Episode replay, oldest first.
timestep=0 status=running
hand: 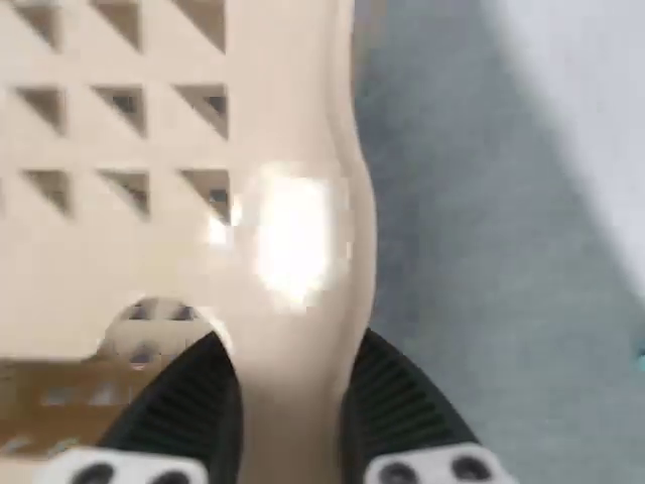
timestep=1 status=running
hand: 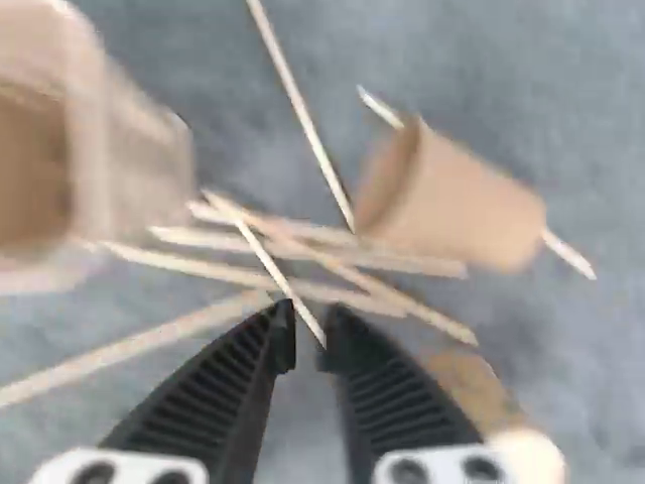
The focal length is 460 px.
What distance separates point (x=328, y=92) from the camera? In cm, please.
27.7 centimeters
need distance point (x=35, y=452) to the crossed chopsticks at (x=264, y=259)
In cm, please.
18.1 centimeters
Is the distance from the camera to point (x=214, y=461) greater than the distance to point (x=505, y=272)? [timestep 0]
no
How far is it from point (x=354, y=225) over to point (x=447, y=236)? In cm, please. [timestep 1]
7.3 centimeters
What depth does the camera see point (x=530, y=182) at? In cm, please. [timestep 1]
29.5 centimeters
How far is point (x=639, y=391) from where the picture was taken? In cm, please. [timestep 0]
27.6 centimeters
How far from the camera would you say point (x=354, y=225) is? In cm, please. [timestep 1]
28.2 centimeters
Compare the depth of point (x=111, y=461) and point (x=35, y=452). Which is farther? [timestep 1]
point (x=35, y=452)
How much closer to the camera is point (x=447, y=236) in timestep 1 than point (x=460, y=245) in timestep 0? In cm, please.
4.6 centimeters
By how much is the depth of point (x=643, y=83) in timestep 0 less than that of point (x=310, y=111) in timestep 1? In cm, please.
5.2 centimeters
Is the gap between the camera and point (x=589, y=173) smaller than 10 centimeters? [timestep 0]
no
